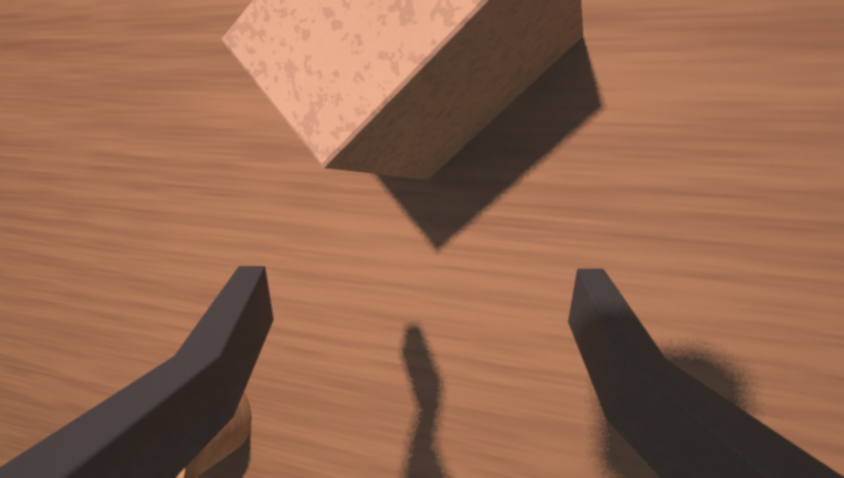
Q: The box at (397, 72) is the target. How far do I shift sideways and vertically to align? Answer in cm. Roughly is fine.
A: Left 1 centimeter and up 5 centimeters.
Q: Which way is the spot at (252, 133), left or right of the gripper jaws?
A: Left.
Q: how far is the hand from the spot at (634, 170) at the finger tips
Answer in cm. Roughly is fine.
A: 10 centimeters.
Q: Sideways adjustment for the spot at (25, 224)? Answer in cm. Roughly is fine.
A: Left 21 centimeters.
